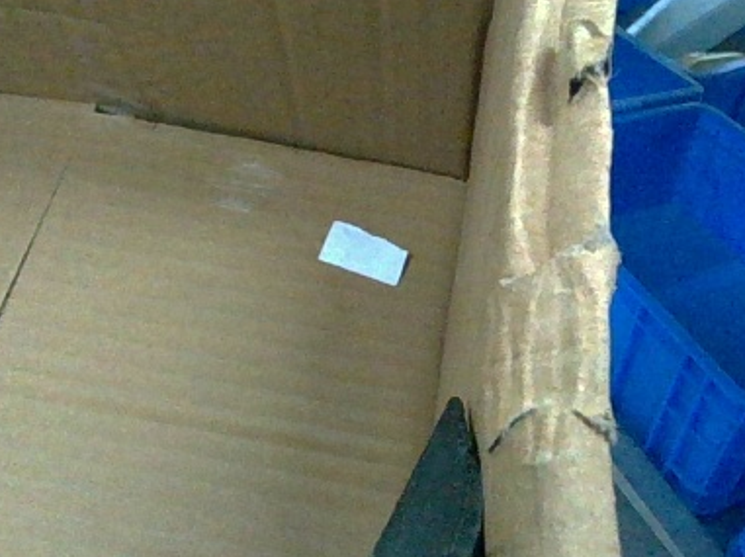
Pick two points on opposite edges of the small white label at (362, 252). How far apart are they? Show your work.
Actual size: about 3.2 cm
Edges: (325, 239), (405, 267)
Size in pixels = sqrt((405 - 325)^2 + (267 - 239)^2) = 85 px
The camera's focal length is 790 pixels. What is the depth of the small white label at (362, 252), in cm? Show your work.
Distance from the camera = focal length * actual size / size in pixels = 790 * 3.2 / 85 = 29.7 cm
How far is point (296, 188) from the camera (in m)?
0.305
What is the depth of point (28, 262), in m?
0.283
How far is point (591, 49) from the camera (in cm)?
9.0
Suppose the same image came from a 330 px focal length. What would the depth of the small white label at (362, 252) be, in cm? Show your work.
Distance from the camera = focal length * actual size / size in pixels = 330 * 3.2 / 85 = 12.4 cm
